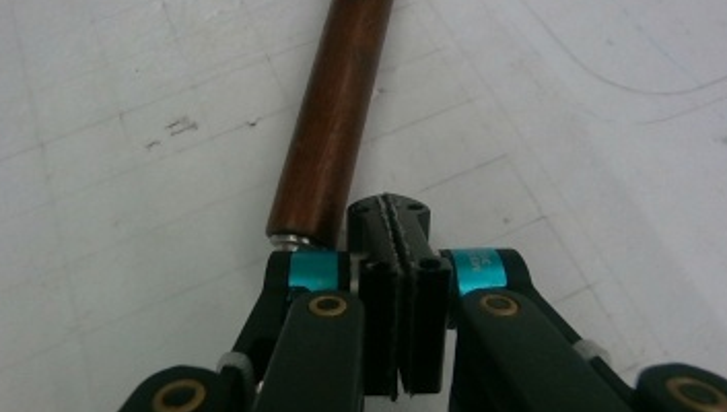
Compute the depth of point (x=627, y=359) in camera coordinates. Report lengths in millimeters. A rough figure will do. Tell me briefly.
Along the camera's viewing axis, point (x=627, y=359) is 104 millimetres out.
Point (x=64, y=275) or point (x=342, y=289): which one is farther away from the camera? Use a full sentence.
Seen from the camera, of point (x=64, y=275) and point (x=342, y=289) the further one is point (x=64, y=275).
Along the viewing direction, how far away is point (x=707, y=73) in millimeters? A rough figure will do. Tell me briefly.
The z-distance from the camera to point (x=707, y=73) is 133 millimetres.
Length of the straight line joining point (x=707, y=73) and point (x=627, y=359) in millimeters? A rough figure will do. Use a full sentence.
The segment joining point (x=707, y=73) and point (x=627, y=359) has a length of 87 millimetres.
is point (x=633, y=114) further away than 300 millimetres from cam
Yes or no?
No
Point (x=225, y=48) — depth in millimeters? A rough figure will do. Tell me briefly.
The depth of point (x=225, y=48) is 137 millimetres.
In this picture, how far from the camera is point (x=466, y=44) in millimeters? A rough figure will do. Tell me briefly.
In camera coordinates, point (x=466, y=44) has a depth of 137 millimetres.
